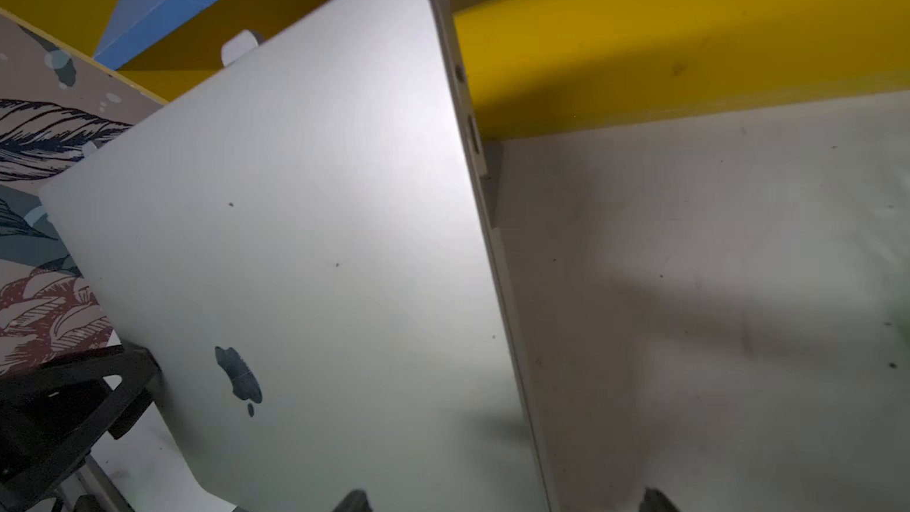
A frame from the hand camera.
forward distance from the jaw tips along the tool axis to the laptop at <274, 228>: 57mm
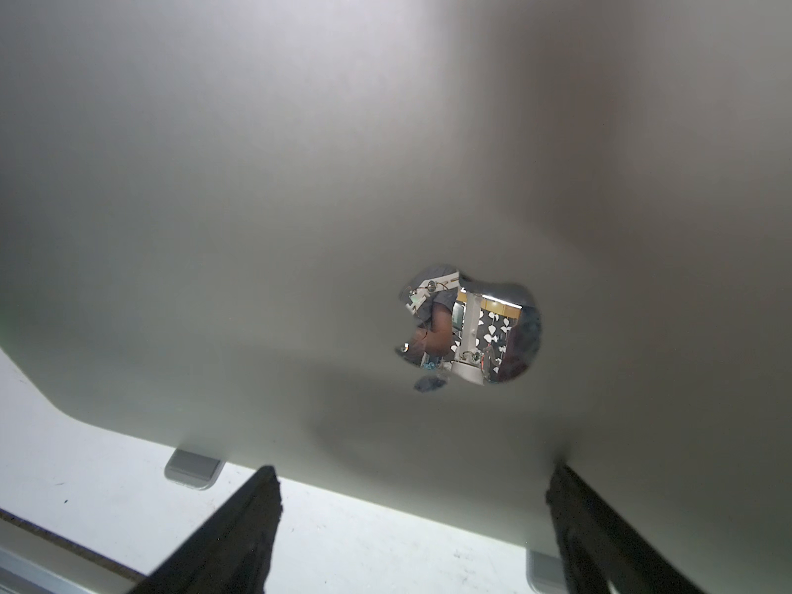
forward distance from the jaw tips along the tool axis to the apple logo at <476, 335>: 7mm
